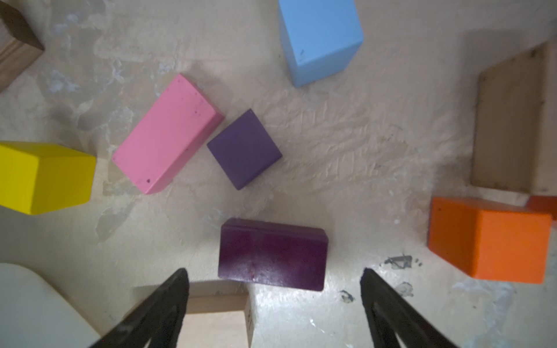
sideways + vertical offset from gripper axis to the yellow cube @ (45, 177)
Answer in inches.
Left: 4.8 inches; up: 1.6 inches
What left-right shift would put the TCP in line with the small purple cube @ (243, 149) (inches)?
Left: 0.7 inches
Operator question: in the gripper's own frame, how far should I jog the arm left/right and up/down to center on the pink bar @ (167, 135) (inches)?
Left: 2.4 inches; up: 2.2 inches
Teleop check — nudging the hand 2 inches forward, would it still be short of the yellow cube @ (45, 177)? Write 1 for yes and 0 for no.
0
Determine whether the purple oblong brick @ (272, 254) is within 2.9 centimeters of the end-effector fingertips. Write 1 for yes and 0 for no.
1
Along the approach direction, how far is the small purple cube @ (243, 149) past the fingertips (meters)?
0.037 meters
